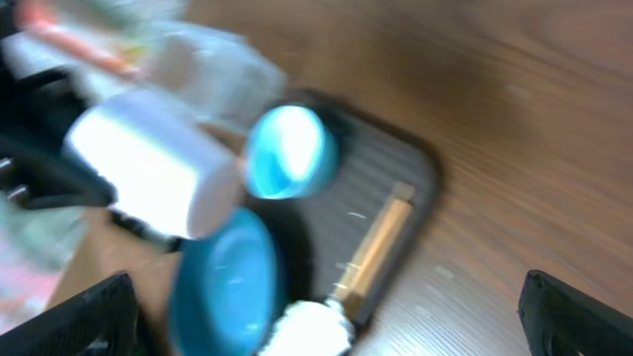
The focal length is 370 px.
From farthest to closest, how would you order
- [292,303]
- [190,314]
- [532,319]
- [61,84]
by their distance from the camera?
[190,314] → [292,303] → [61,84] → [532,319]

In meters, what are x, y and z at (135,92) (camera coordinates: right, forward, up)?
(-0.114, 0.239, 0.054)

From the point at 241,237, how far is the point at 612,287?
1.362 feet

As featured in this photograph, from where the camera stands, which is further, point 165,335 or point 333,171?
point 165,335

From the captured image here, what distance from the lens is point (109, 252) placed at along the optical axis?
80.4cm

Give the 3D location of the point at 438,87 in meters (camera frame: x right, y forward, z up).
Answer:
(0.134, 0.400, 0.099)

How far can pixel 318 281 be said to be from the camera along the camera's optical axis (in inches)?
17.01

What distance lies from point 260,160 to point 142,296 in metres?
0.367

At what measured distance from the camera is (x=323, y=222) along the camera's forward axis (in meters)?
0.450

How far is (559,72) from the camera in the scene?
1.061 feet

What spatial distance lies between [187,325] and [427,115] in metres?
0.414

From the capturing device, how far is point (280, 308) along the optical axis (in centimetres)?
42.2

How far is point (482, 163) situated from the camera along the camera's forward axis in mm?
349

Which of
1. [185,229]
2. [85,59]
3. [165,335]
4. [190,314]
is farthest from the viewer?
[85,59]

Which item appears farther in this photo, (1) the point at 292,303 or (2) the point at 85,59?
(2) the point at 85,59

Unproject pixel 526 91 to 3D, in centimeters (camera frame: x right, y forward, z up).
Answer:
(19.8, 33.8, 8.1)

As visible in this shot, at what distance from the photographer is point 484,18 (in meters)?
0.384

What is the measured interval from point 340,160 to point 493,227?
196 millimetres

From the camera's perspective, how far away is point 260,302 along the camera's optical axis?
48.0 cm

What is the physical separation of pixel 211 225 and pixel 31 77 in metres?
0.151

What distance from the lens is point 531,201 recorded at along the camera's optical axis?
31.3cm

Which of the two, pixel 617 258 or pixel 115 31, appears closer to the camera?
pixel 617 258

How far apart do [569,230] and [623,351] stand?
0.902 ft
